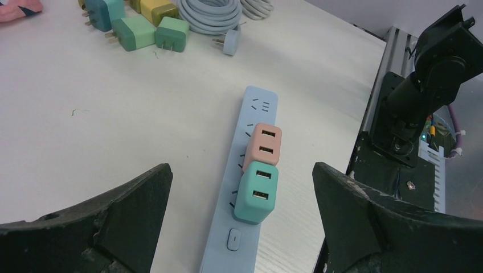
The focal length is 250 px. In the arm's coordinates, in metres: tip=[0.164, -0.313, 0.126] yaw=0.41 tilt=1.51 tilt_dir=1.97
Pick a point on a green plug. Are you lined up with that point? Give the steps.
Green plug: at (173, 28)
Going straight down, the gripper lands at: (223, 215)
Gap right in the image ≈ -0.085 m
Gap up in the image ≈ 0.257 m
Image right, in the arm's axes = (cos(yaw), sin(yaw)) = (cos(0.41), sin(0.41)) = (0.917, 0.399)
Image up, in the arm's axes = (-sin(yaw), cos(yaw)) = (-0.399, 0.917)
Move = gap right × image right + gap up × image up = -0.085 × (0.917, 0.399) + 0.257 × (-0.399, 0.917) = (-0.180, 0.202) m
Target = tip + move = (0.164, -0.313) + (-0.180, 0.202) = (-0.016, -0.111) m
Distance to move = √((-0.180)² + 0.202²) = 0.271 m
Lined up (within 0.02 m)? 0.271 ≥ 0.02, so no
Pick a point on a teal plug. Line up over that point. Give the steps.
Teal plug: at (257, 190)
Going straight down, the gripper lands at: (223, 215)
Gap right in the image ≈ 0.020 m
Gap up in the image ≈ 0.006 m
Image right, in the arm's axes = (cos(yaw), sin(yaw)) = (cos(0.41), sin(0.41)) = (0.917, 0.399)
Image up, in the arm's axes = (-sin(yaw), cos(yaw)) = (-0.399, 0.917)
Move = gap right × image right + gap up × image up = 0.020 × (0.917, 0.399) + 0.006 × (-0.399, 0.917) = (0.016, 0.013) m
Target = tip + move = (0.164, -0.313) + (0.016, 0.013) = (0.180, -0.300) m
Distance to move = √(0.016² + 0.013²) = 0.021 m
Lined up to begin with (within 0.02 m)? 0.021 ≥ 0.02, so no
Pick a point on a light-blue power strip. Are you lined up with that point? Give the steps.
Light-blue power strip: at (224, 261)
Going straight down, the gripper lands at: (223, 215)
Gap right in the image ≈ 0.002 m
Gap up in the image ≈ -0.037 m
Image right, in the arm's axes = (cos(yaw), sin(yaw)) = (cos(0.41), sin(0.41)) = (0.917, 0.399)
Image up, in the arm's axes = (-sin(yaw), cos(yaw)) = (-0.399, 0.917)
Move = gap right × image right + gap up × image up = 0.002 × (0.917, 0.399) + (-0.037) × (-0.399, 0.917) = (0.017, -0.033) m
Target = tip + move = (0.164, -0.313) + (0.017, -0.033) = (0.181, -0.346) m
Distance to move = √(0.017² + (-0.033)²) = 0.037 m
Lined up (within 0.02 m)? 0.037 ≥ 0.02, so no
